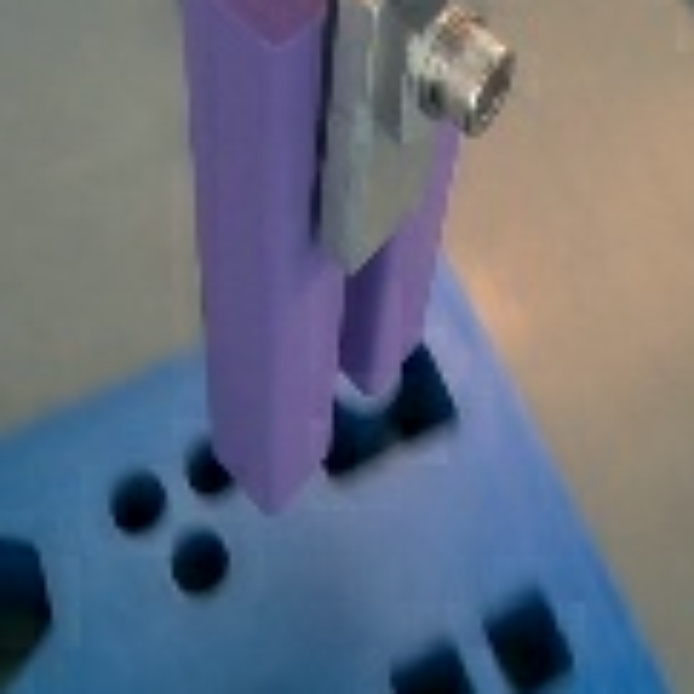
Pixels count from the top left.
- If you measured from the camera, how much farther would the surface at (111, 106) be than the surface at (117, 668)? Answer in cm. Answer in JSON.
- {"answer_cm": 17.1}
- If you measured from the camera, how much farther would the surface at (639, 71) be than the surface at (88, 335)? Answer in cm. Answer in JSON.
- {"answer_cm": 10.1}
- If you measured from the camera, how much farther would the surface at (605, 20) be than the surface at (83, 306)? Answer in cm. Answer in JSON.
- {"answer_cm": 11.0}
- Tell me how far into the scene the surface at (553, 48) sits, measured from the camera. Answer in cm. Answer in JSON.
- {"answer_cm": 48.2}
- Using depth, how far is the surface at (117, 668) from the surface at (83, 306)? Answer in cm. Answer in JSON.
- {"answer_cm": 15.2}
